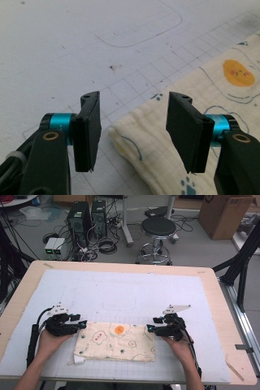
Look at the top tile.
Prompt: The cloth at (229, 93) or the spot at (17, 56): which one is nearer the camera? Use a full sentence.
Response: Of the cloth at (229, 93) and the spot at (17, 56), the shallower in depth is the spot at (17, 56).

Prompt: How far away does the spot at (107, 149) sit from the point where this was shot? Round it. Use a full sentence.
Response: From where the picture was taken, the spot at (107, 149) is about 0.13 meters away.

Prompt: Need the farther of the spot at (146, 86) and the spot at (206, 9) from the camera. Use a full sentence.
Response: Of the spot at (146, 86) and the spot at (206, 9), the one with the larger depth is the spot at (206, 9).

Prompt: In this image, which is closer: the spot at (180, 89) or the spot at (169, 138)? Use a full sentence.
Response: Checking the spot at (180, 89) against the spot at (169, 138), the one with less depth is the spot at (169, 138).

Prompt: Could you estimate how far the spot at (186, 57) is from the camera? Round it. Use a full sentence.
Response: Measured from the camera, the spot at (186, 57) is 0.21 meters away.

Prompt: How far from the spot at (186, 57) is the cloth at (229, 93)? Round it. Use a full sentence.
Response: The cloth at (229, 93) and the spot at (186, 57) sit about 0.06 meters from each other.

